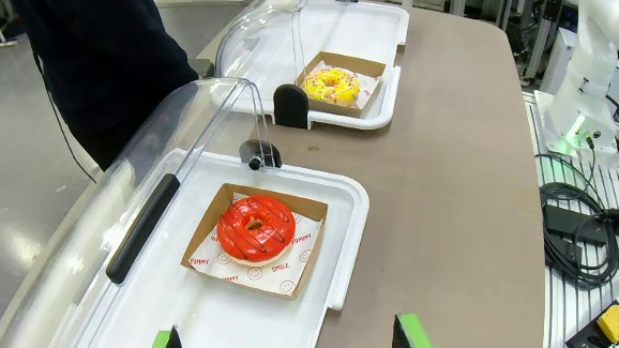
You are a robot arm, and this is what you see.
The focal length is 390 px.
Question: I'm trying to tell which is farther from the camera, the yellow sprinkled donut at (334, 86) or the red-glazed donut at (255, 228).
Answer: The yellow sprinkled donut is farther.

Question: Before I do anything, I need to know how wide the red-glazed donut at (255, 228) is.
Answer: Probably around 9.1 cm.

